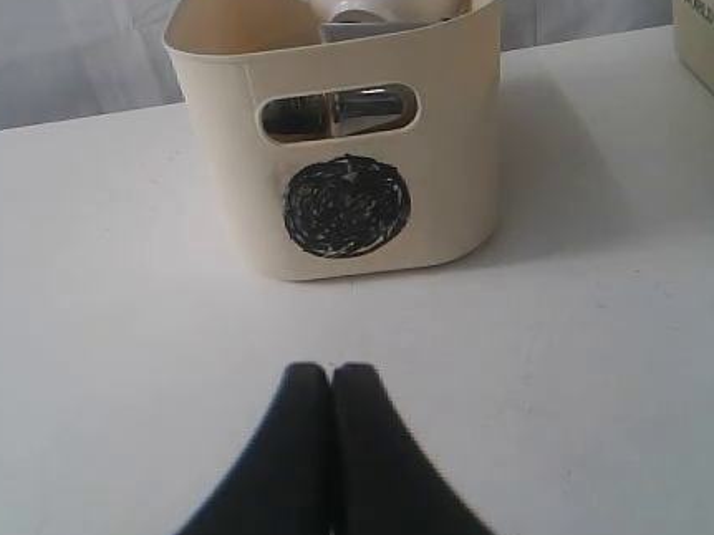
> How far apart are the point at column 174, row 428 and the point at column 24, row 335 in real space, point to point? In centimeters, please. Use a full sentence.
The distance of the point at column 174, row 428 from the point at column 24, row 335 is about 13.6 centimeters.
> What depth would a depth sensor at the camera report for the point at column 174, row 428? In centimeters, please. Use a full sentence.
The point at column 174, row 428 appears at a camera distance of 38.2 centimeters.
> Depth of the point at column 178, row 285 from the viewer? In centimeters, please. Use a full sentence.
The estimated depth of the point at column 178, row 285 from the camera is 48.1 centimeters.
> Of the point at column 476, row 403 and the point at column 98, row 356, which one is farther from the camera? Use a full sentence.
When the point at column 98, row 356 and the point at column 476, row 403 are compared by camera distance, the farther is the point at column 98, row 356.
